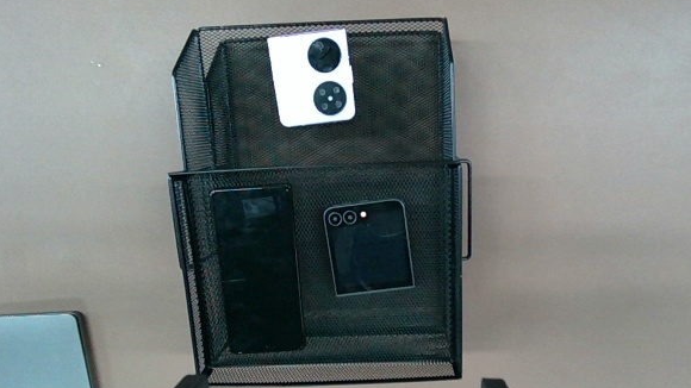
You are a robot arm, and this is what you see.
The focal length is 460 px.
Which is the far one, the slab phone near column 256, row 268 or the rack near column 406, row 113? the rack
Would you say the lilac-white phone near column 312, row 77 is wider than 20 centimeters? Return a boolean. false
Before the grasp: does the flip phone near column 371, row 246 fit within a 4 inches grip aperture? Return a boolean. true
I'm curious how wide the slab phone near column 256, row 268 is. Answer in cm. 7.3 centimeters
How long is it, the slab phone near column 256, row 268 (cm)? 15.7 centimeters
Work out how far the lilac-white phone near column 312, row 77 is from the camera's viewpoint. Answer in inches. 17.1 inches
